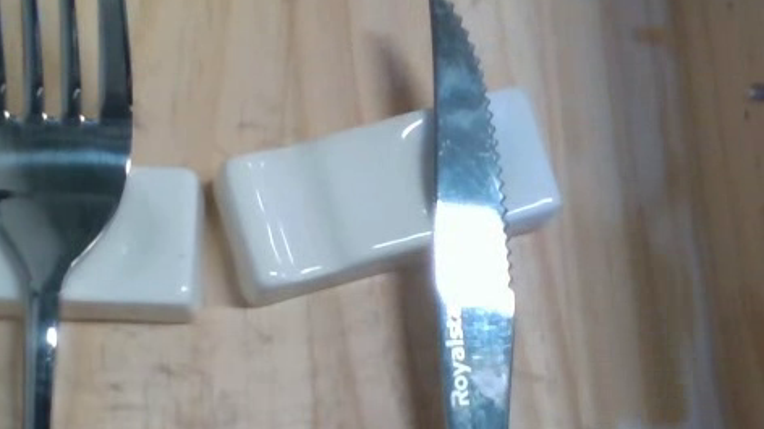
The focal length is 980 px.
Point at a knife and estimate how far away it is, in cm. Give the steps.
Location: (473, 316)
Opposite edges: (438, 315), (513, 308)
Span in pixels = sqrt((513 - 438)^2 + (315 - 308)^2) = 75 px
Real span: about 1.7 cm
Distance from the camera = focal length * real span / span in pixels = 980 * 1.7 / 75 = 22.2 cm
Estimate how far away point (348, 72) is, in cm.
24.4
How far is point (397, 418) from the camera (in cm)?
22.7
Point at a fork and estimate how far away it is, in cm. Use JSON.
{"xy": [46, 156], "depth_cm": 20.8}
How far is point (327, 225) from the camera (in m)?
0.22
